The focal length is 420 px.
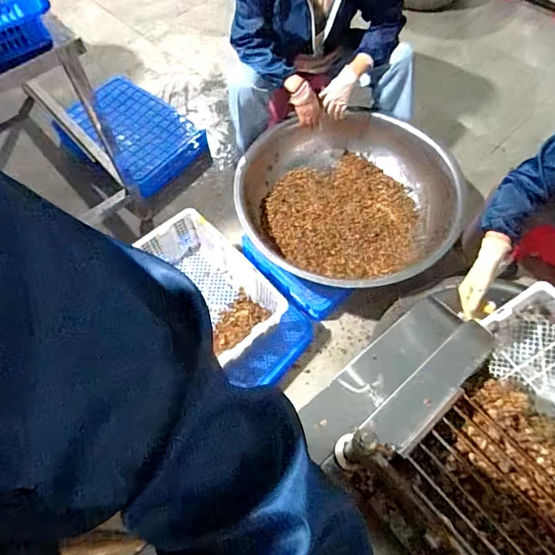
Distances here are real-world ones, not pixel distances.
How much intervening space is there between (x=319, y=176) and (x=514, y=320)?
2.768 ft

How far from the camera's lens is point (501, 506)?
538 millimetres

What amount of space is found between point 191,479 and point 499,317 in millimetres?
979

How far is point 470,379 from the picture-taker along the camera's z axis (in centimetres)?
63.2

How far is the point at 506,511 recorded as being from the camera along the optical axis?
0.537 meters

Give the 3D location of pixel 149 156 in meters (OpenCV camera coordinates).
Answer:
(-0.529, -0.503, 1.737)

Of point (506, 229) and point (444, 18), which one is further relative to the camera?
point (444, 18)

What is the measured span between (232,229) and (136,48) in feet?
4.292

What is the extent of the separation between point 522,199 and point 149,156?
1375 millimetres

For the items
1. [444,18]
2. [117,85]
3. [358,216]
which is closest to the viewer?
[358,216]

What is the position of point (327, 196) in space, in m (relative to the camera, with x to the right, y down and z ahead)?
(0.183, -0.299, 1.543)

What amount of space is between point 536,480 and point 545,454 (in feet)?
0.136

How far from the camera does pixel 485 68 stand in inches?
82.76

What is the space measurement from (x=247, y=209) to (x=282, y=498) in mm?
1387

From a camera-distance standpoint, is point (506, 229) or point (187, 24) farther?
point (187, 24)

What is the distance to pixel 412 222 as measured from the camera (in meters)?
1.486

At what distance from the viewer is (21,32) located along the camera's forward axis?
3.196 ft

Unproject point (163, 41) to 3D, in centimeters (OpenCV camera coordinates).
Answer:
(-57.4, -118.8, 210.7)

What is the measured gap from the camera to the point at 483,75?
81.65 inches

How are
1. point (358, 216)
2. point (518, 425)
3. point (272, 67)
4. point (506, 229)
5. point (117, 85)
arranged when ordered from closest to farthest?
point (518, 425), point (506, 229), point (272, 67), point (358, 216), point (117, 85)

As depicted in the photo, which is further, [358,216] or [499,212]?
[358,216]

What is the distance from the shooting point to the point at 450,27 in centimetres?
220.7

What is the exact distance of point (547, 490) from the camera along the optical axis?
552 millimetres
